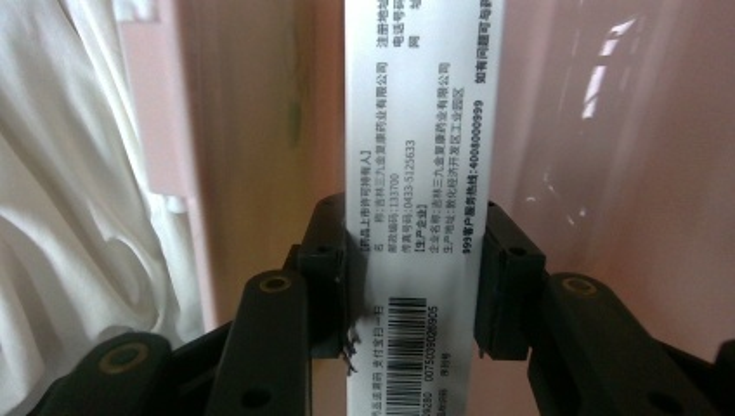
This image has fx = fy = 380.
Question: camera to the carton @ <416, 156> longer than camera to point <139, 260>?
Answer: Nope

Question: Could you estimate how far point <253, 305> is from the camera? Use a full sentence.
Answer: Relative to the camera, point <253, 305> sits at a depth of 6.5 cm.

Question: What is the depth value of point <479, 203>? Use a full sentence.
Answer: Seen from the camera, point <479, 203> lies at a depth of 8.2 cm.

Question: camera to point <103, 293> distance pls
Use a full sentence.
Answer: Seen from the camera, point <103, 293> lies at a depth of 22.2 cm.

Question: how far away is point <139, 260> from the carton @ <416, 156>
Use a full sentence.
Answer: The carton @ <416, 156> and point <139, 260> are 22.8 cm apart.

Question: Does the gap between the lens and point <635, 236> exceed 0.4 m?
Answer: Nope

